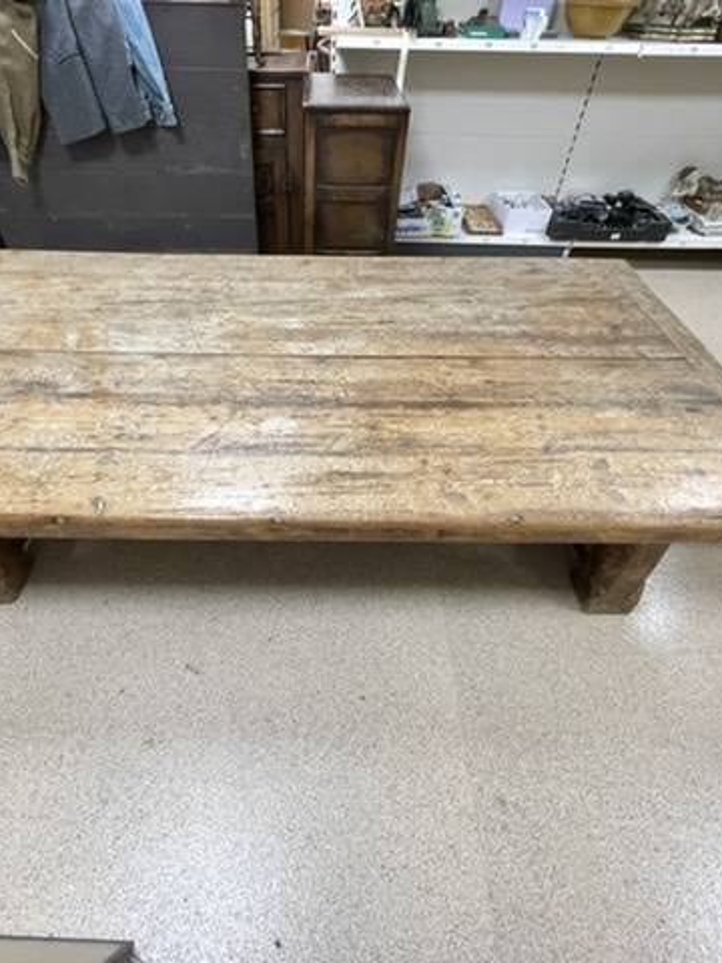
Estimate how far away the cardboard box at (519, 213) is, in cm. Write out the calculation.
Edges: (488, 207), (552, 207)
Actual size ≈ 29.4 cm
Apparent size = 552 - 488 = 64 px
Focal length ≈ 570 px
Depth = focal length * actual size / apparent size = 570 * 29.4 / 64 = 261.8 cm
